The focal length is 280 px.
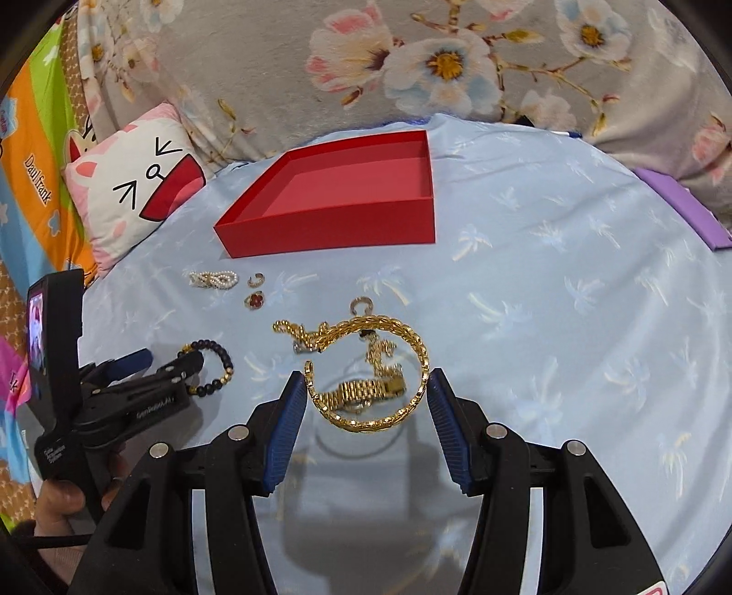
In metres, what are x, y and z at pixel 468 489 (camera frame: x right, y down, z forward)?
(0.027, 0.050, 0.062)

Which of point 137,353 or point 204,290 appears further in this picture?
point 204,290

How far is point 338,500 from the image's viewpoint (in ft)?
0.416

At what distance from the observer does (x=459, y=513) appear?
0.110 metres

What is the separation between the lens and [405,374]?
0.175 m

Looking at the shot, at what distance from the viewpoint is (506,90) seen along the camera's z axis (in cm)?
37.1

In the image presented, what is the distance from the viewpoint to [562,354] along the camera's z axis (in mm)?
155

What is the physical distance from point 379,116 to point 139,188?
54.2 cm

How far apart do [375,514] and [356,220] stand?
0.231m

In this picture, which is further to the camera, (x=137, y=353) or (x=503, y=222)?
(x=503, y=222)

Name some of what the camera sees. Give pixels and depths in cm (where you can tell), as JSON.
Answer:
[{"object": "gold bangle", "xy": [371, 373]}, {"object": "empty red box", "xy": [330, 224], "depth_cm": 25.9}]

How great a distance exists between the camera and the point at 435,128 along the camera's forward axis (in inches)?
16.03

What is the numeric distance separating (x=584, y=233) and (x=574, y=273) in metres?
0.077

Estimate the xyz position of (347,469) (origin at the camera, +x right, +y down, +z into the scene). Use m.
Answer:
(-0.011, 0.090, 0.139)

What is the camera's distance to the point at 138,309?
29.2 cm

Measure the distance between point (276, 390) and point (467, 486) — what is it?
5.94 inches

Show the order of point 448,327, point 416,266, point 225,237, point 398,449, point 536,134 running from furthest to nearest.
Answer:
point 536,134 → point 225,237 → point 416,266 → point 448,327 → point 398,449

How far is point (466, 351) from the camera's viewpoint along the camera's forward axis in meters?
0.176
